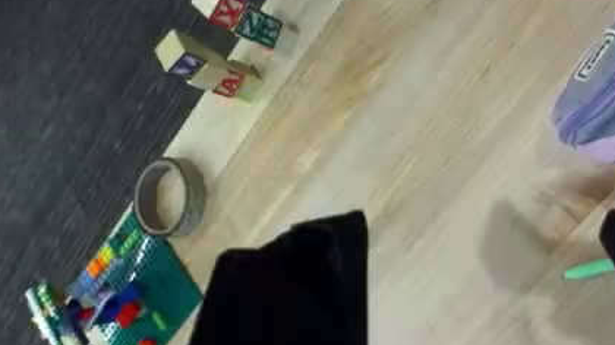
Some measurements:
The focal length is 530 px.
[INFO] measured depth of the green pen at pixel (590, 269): 38.7 cm.
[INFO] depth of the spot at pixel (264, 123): 59.6 cm.
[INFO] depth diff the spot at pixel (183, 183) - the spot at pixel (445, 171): 15.1 cm.
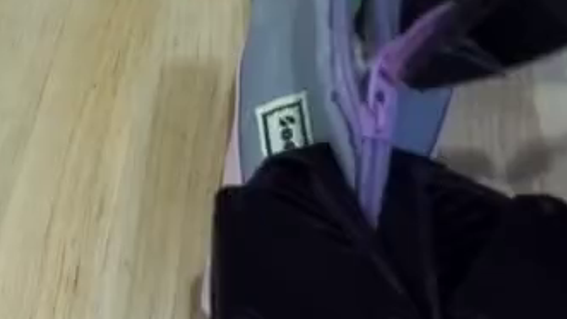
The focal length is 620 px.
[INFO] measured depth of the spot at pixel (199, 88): 29.1 cm.
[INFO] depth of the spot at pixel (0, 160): 26.4 cm.
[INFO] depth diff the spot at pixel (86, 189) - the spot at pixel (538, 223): 10.8 cm.
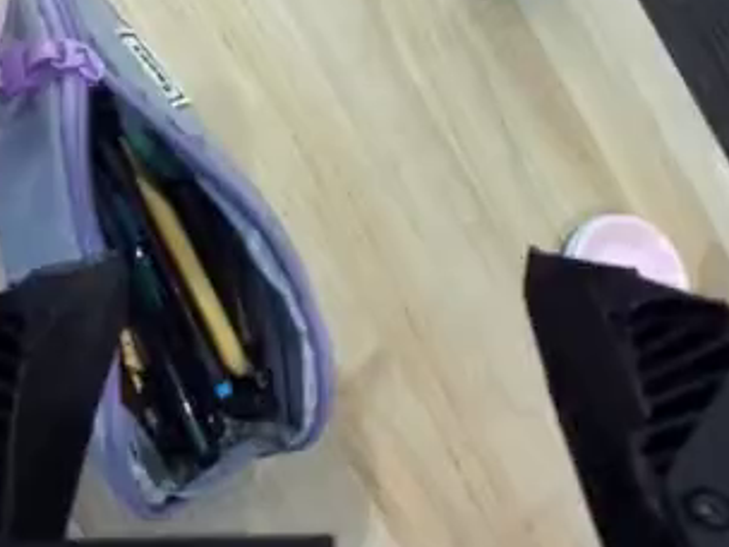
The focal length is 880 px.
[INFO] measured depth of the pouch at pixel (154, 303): 35.2 cm.
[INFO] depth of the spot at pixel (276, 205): 42.1 cm.
